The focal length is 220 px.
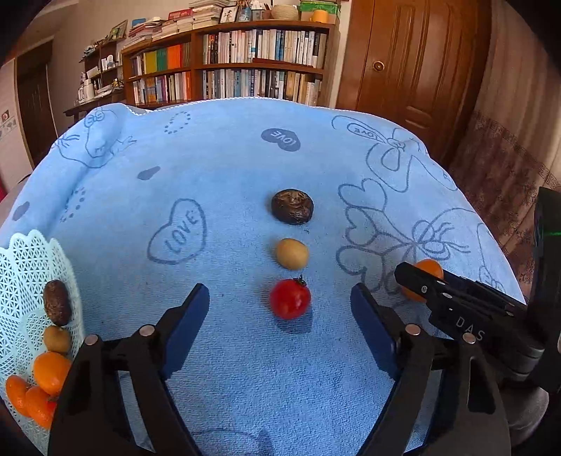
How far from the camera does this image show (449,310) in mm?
87

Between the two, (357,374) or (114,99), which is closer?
(357,374)

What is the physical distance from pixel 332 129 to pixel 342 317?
36.5cm

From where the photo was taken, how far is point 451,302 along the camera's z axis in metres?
0.09

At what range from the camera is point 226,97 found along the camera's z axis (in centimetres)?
114.5

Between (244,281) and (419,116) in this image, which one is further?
(419,116)

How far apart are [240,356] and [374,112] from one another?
1.37 metres

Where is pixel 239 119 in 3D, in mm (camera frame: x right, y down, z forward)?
(-73, -209, 365)

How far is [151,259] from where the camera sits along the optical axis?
0.549 ft

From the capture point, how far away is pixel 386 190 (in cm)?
27.0

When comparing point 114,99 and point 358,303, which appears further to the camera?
point 114,99

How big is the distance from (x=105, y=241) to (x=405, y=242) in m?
0.32

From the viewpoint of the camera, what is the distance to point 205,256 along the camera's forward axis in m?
0.18

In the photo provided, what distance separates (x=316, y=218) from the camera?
0.22m

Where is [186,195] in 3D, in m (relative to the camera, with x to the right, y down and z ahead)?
(-0.103, -0.039, 0.224)

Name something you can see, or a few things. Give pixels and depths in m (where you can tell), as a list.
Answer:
- white lace basket (24, 266)
- red tomato (290, 298): 0.141 m
- tan fruit (291, 253): 0.169 m

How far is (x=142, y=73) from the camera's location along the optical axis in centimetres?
114.6

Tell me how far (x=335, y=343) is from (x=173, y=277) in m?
0.14
